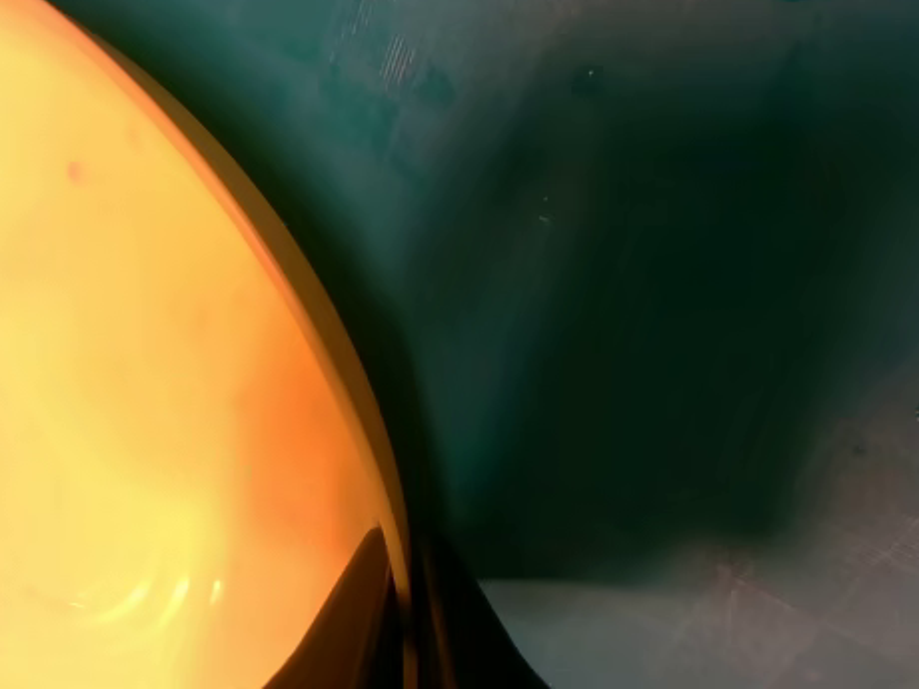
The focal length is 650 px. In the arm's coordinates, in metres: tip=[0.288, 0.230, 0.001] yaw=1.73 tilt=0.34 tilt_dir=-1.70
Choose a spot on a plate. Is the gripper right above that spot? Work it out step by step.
Plate: at (74, 372)
Where the gripper would land: (417, 540)
Gap right in the image ≈ -0.062 m
Gap up in the image ≈ 0.020 m
Image right, in the arm's axes = (cos(yaw), sin(yaw)) = (cos(1.73), sin(1.73)) = (-0.159, 0.987)
Image up, in the arm's axes = (-sin(yaw), cos(yaw)) = (-0.987, -0.159)
Move = gap right × image right + gap up × image up = -0.062 × (-0.159, 0.987) + 0.020 × (-0.987, -0.159) = (-0.010, -0.064) m
New position = tip + move = (0.288, 0.230) + (-0.010, -0.064) = (0.278, 0.166) m
Length of the move = √((-0.010)² + (-0.064)²) = 0.065 m
Lined up (within 0.02 m)? 0.065 ≥ 0.02, so no
